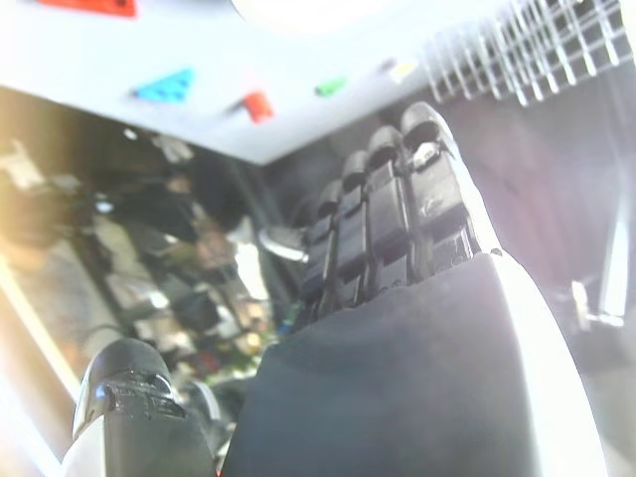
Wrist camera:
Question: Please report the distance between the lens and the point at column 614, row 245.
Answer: Approximately 0.586 meters

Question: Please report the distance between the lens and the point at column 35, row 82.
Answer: Approximately 0.221 meters

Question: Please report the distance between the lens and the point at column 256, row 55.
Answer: Approximately 0.322 meters

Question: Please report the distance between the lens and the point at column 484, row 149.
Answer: Approximately 0.873 meters

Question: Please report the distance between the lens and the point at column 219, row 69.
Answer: Approximately 0.316 meters

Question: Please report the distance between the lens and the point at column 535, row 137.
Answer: Approximately 0.831 meters

